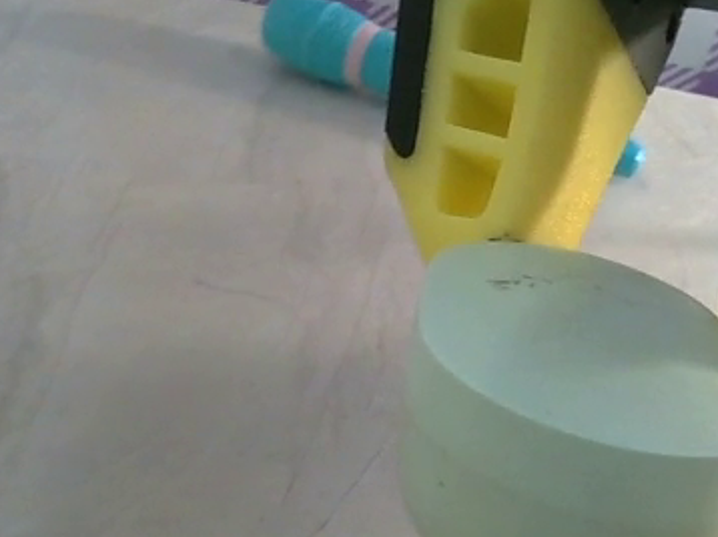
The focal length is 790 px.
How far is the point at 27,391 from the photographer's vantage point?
29.5 centimetres

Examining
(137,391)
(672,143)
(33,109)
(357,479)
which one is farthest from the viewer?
(672,143)

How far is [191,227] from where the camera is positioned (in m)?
0.379

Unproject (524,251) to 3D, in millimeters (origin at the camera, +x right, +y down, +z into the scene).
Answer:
(22, -2, 103)

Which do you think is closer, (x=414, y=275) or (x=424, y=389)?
(x=424, y=389)

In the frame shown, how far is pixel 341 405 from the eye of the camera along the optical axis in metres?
0.300

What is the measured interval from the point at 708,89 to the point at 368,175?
1.096 ft

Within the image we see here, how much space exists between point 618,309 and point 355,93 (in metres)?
0.419

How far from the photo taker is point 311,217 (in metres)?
0.392

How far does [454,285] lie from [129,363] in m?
0.243

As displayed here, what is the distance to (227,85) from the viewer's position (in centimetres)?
48.7

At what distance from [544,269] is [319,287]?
25.7cm

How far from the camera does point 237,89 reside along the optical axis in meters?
0.486

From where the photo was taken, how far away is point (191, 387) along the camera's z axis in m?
0.302

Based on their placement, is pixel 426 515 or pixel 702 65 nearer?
pixel 426 515

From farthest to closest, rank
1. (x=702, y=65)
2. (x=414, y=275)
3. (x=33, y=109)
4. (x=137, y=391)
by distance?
(x=702, y=65) → (x=33, y=109) → (x=414, y=275) → (x=137, y=391)

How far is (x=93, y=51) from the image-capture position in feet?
1.660

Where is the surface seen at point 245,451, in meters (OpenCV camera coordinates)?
(-0.040, 0.066, 0.280)

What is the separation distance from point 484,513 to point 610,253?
340mm

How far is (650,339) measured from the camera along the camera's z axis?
3.37 inches

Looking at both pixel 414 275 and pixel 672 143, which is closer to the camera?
pixel 414 275

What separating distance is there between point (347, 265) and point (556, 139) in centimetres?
24.9

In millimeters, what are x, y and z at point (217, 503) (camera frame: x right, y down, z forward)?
(-48, 80, 263)
